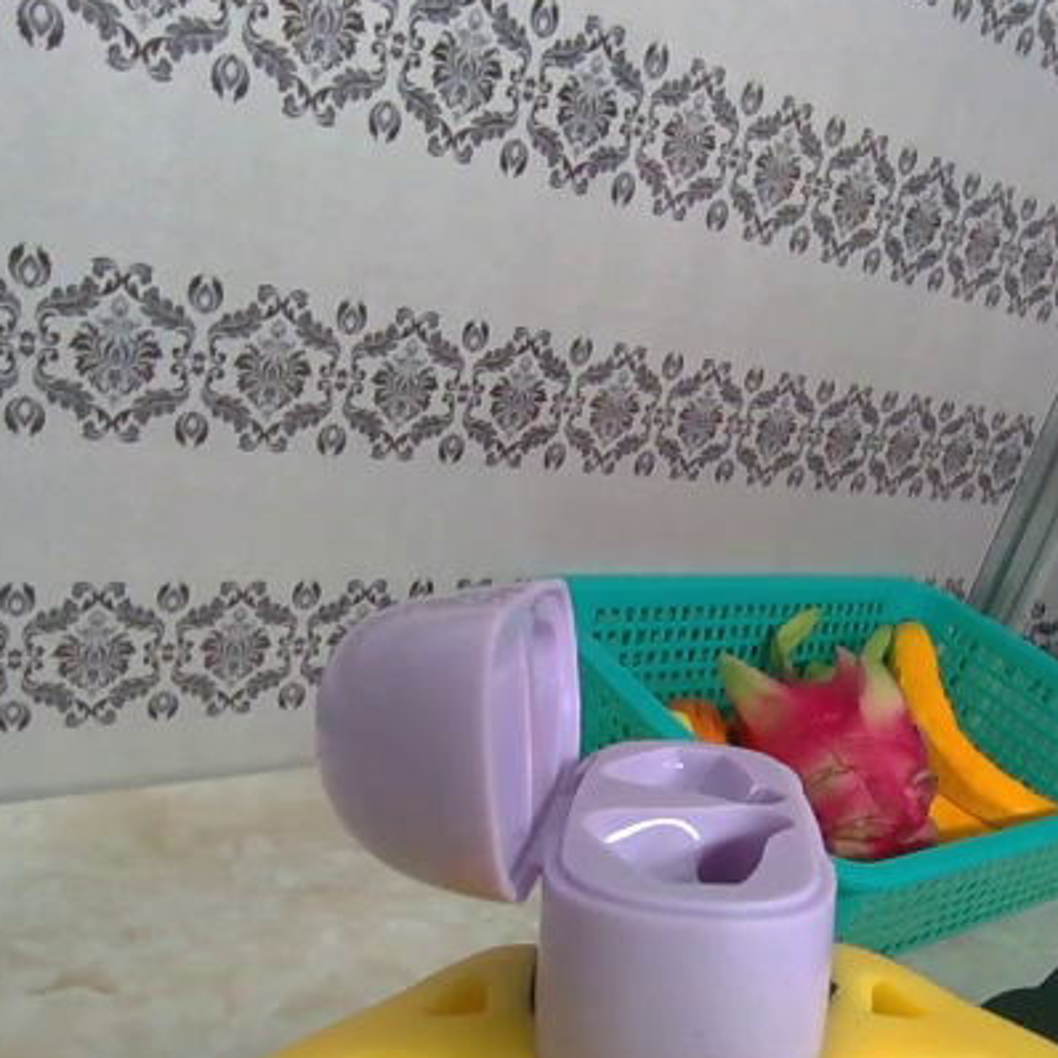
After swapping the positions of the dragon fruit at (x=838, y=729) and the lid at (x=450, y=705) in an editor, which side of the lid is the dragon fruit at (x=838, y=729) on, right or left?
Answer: left
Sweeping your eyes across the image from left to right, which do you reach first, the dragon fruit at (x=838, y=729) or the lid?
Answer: the lid
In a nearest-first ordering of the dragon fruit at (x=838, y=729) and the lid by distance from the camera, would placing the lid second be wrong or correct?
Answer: wrong
